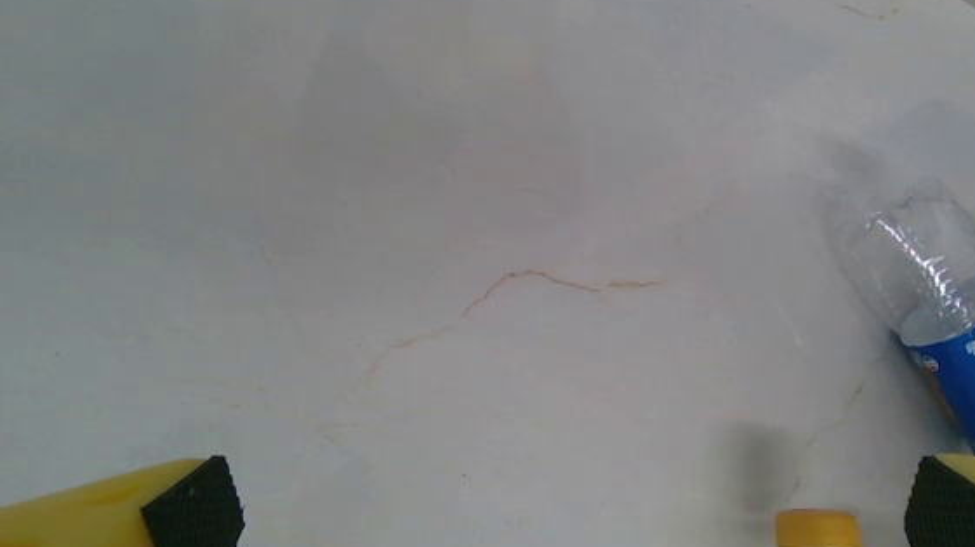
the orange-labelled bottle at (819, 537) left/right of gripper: right
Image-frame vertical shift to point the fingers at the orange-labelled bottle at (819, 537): down
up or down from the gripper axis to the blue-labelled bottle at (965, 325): down
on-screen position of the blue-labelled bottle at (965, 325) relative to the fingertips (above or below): above
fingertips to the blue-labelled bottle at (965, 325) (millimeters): 281
